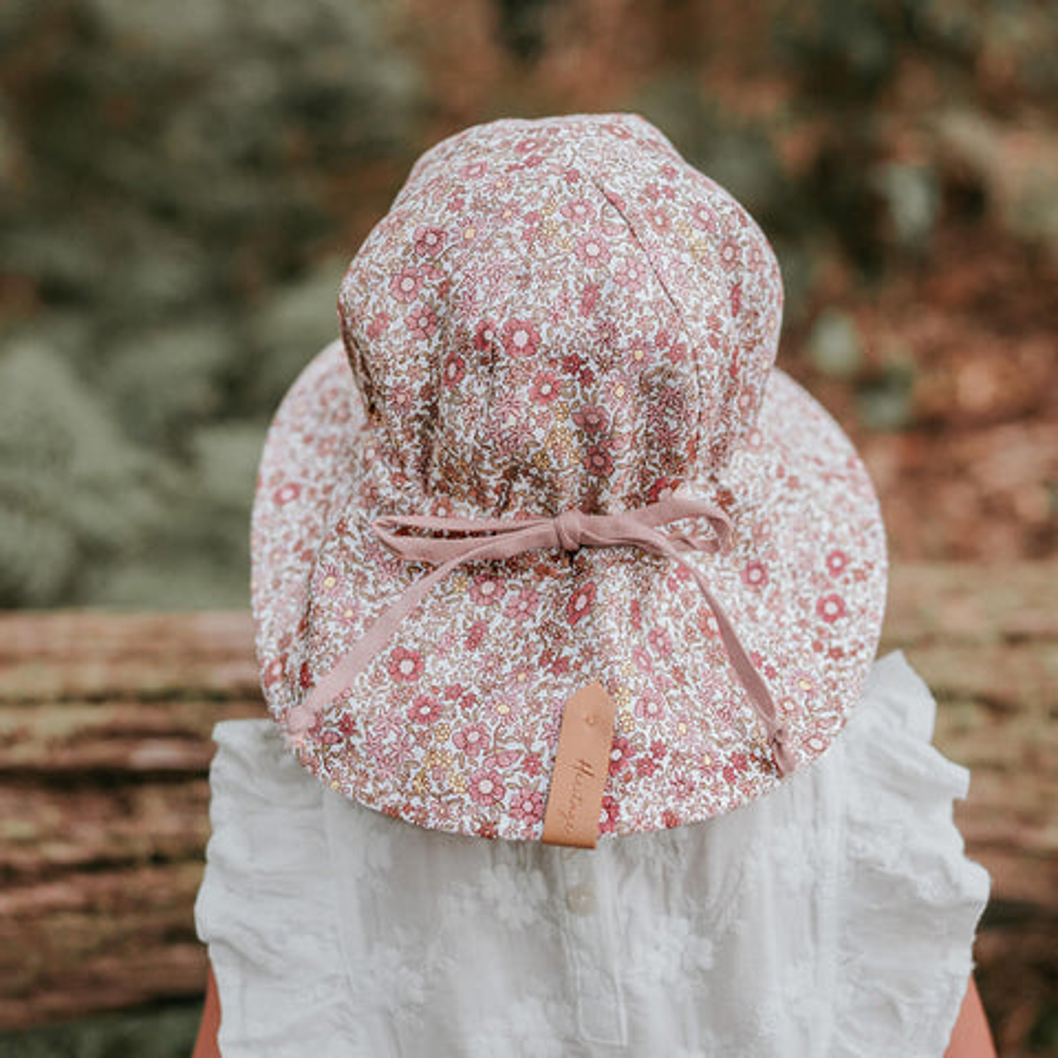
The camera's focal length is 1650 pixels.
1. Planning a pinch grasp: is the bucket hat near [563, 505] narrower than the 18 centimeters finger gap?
no
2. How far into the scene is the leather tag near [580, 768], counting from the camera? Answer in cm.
Maybe 62.4 centimeters.
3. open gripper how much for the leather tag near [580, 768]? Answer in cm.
I'd put it at 1.9 centimeters.
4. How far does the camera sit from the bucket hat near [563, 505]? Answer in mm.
Somewhere near 646 millimeters.
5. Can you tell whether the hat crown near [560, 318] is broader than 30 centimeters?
no
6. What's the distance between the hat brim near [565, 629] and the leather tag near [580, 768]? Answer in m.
Somewhere around 0.057 meters.
